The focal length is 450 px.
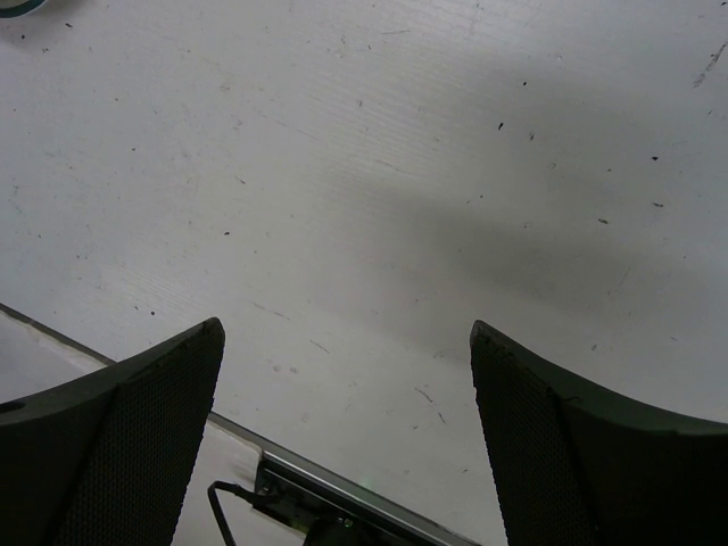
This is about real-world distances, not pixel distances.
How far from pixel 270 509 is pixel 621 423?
487 millimetres

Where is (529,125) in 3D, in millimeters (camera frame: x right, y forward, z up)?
(72, 194, 68)

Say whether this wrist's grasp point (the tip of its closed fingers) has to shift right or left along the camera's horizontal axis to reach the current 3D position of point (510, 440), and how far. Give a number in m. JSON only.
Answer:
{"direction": "right", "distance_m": 0.041}

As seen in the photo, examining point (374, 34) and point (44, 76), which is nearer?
point (374, 34)

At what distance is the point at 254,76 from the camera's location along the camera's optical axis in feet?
0.751

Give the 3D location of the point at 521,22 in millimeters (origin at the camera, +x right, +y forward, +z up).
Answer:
(63, 176, 103)

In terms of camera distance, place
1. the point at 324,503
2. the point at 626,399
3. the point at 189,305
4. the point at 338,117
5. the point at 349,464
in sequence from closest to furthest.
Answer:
the point at 626,399, the point at 338,117, the point at 189,305, the point at 349,464, the point at 324,503

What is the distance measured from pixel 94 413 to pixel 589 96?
0.199 meters

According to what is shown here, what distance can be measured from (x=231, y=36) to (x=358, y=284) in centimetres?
15.0

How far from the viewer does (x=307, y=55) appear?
21.3 centimetres

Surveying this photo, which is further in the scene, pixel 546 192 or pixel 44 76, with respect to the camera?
pixel 44 76

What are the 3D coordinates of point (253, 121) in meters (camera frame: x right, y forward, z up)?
(-0.061, 0.242, 0.087)

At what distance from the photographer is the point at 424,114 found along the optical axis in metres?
0.208

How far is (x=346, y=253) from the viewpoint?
0.874ft

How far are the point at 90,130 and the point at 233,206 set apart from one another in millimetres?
112

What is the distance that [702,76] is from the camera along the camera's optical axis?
0.538 ft

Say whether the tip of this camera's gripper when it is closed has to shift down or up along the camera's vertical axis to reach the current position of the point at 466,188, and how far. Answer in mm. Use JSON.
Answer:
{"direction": "up", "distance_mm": 62}

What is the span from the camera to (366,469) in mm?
379

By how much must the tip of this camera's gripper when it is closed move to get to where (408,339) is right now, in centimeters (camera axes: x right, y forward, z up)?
(3.5, 13.5, -2.1)

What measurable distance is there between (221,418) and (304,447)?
9.2 cm

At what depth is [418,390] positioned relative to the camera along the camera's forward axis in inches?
12.04

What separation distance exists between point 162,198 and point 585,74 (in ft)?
0.843

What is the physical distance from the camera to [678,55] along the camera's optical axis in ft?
0.536

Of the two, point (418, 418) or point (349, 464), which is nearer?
point (418, 418)

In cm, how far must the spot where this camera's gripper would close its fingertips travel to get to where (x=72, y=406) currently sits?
8.5

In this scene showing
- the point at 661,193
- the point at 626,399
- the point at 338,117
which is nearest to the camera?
the point at 626,399

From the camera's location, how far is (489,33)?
18.1 centimetres
